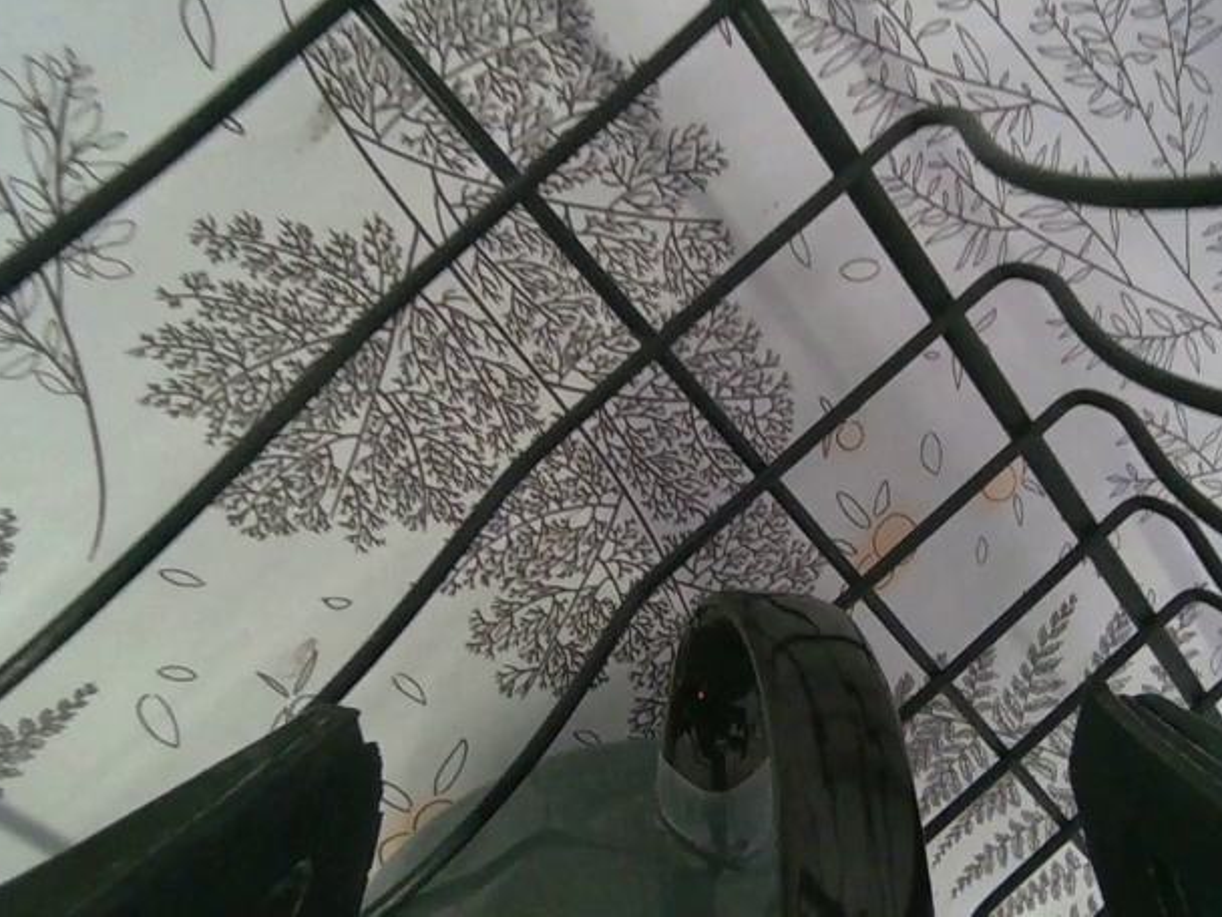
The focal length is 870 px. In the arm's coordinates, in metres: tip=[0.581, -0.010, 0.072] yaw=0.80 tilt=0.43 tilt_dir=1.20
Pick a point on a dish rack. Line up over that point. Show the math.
Dish rack: pixel (738, 7)
Spot straight below the gripper: (744, 749)
Error right in the image ≈ 0.022 m
Error up in the image ≈ 0.086 m
Image right, in the arm's axes = (cos(yaw), sin(yaw)) = (cos(0.80), sin(0.80)) = (0.697, 0.717)
Image up, in the arm's axes = (-sin(yaw), cos(yaw)) = (-0.717, 0.697)
Move = error right · image right + error up · image up = 0.022 · (0.697, 0.717) + 0.086 · (-0.717, 0.697) = (-0.046, 0.076) m
Target = tip + move = (0.581, -0.010) + (-0.046, 0.076) = (0.535, 0.066) m
Length of the move = √((-0.046)² + 0.076²) = 0.089 m
Already lined up (within 0.02 m)? 0.089 ≥ 0.02, so no
